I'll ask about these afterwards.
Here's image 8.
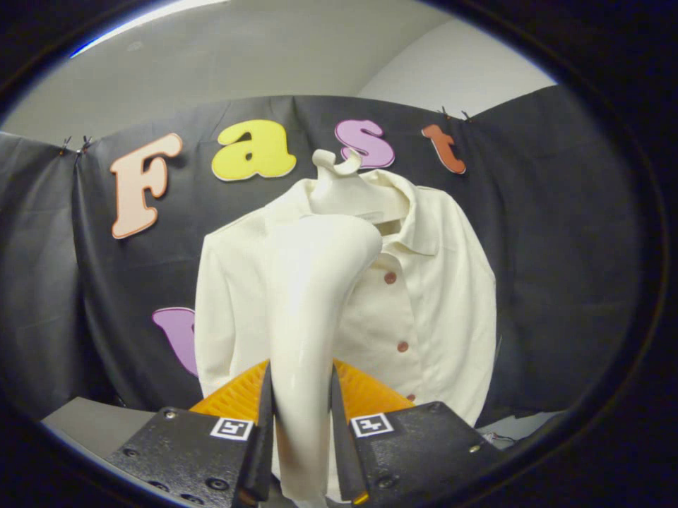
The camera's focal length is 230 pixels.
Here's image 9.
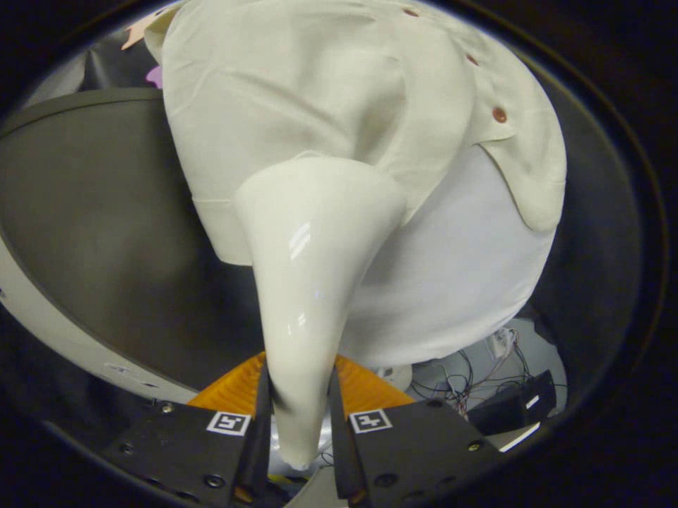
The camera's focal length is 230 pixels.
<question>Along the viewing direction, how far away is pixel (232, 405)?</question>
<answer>7.2 cm</answer>
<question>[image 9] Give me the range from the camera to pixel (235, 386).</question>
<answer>8.8 cm</answer>
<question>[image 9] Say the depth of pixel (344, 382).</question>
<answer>10.3 cm</answer>
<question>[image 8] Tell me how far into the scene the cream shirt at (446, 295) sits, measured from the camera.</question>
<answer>26.9 cm</answer>
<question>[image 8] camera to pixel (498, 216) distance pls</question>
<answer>83.0 cm</answer>
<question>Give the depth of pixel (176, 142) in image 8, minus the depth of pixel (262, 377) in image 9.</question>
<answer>39.7 cm</answer>
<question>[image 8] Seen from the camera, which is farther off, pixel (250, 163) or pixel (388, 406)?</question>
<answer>pixel (250, 163)</answer>
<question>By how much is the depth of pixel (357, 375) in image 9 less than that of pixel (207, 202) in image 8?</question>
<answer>42.4 cm</answer>
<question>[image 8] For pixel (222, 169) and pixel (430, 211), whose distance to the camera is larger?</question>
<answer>pixel (222, 169)</answer>
